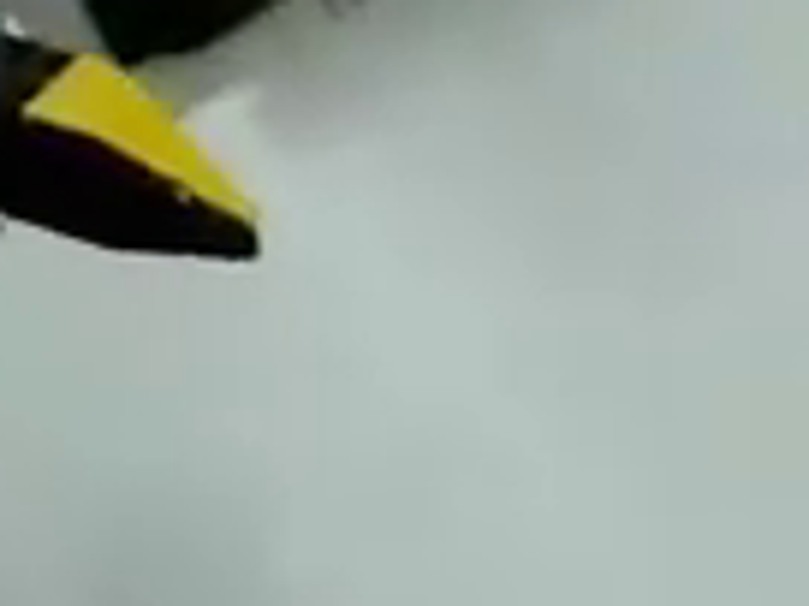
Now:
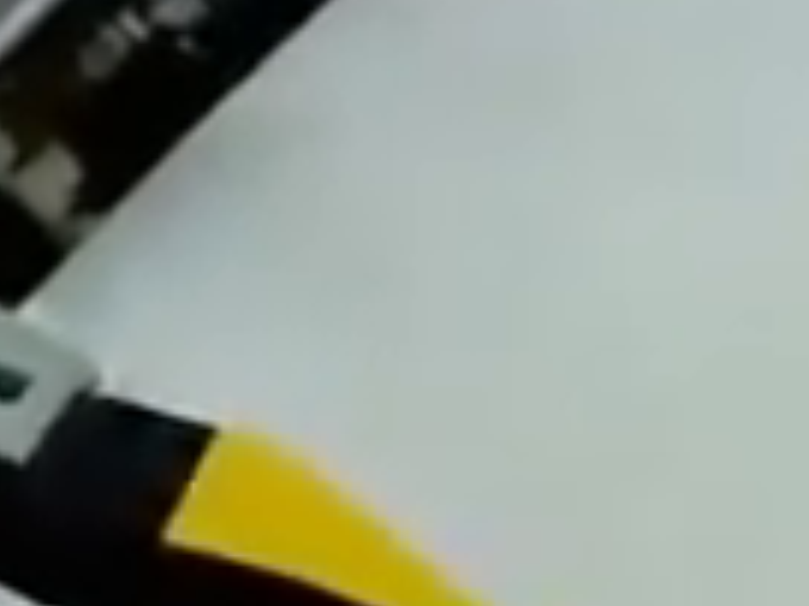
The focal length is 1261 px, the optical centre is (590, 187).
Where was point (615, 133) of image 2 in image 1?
out of view
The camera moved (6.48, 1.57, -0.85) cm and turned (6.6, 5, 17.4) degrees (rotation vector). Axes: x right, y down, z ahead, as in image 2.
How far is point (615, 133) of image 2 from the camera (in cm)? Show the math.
Same point in image 1: out of view, so can't triangulate
Estimated depth ≈ 31.5 cm
